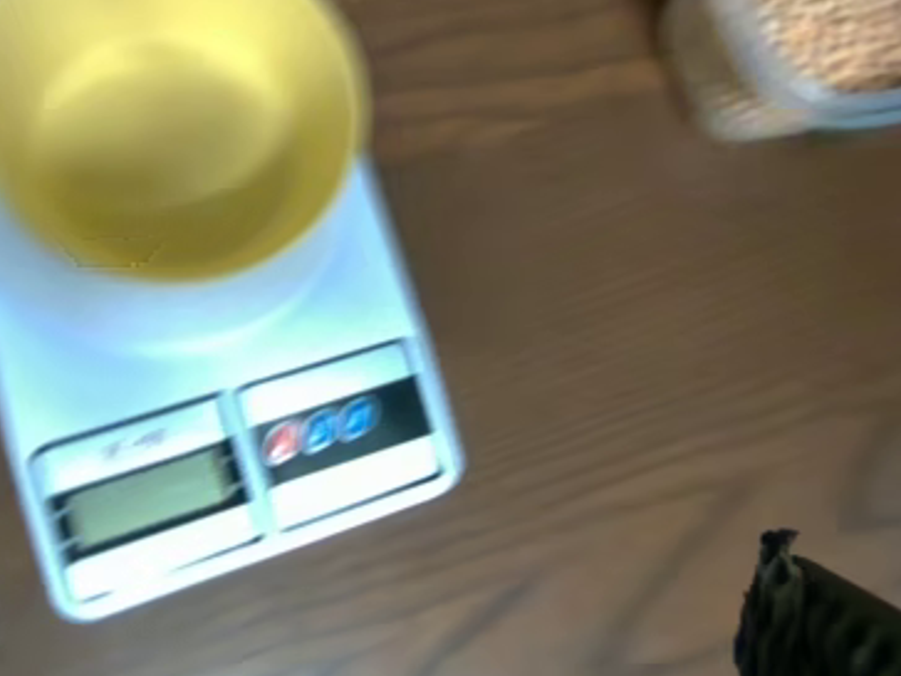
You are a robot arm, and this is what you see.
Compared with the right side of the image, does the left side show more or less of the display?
more
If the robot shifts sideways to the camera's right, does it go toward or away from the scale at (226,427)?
away from
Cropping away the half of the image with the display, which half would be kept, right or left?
right
